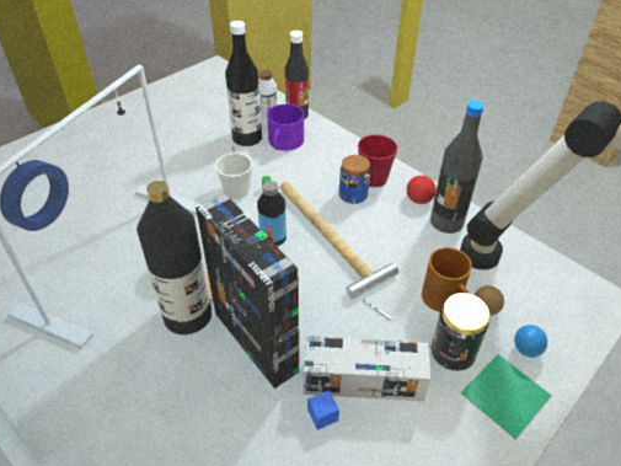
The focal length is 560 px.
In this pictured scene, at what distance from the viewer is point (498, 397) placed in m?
0.934

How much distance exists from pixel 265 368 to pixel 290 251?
0.953 feet

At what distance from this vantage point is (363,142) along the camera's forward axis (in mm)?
1280

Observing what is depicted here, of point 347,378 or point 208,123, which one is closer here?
point 347,378

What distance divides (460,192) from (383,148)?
25.5cm

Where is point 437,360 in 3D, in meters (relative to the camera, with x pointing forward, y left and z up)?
(0.975, -0.220, -0.221)

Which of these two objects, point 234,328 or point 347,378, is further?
point 234,328

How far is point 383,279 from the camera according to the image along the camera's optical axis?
3.572ft

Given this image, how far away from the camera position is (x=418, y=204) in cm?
126.2

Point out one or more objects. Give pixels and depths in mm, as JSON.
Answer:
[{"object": "tile", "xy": [506, 395], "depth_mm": 937}, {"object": "box", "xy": [367, 368], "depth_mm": 893}, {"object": "mug", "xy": [285, 133], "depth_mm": 1354}, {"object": "bottle", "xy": [296, 75], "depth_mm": 1383}]

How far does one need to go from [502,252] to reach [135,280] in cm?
72.2

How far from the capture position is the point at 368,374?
88.6 cm

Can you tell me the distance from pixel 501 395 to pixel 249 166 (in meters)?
0.696

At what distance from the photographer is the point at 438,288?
3.328 ft

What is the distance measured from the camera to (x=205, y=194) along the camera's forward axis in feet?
4.197

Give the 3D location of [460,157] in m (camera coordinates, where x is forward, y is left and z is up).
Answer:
(1.062, -0.287, 0.144)

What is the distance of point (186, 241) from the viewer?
2.860 feet

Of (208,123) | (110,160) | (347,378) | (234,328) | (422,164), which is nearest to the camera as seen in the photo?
(347,378)
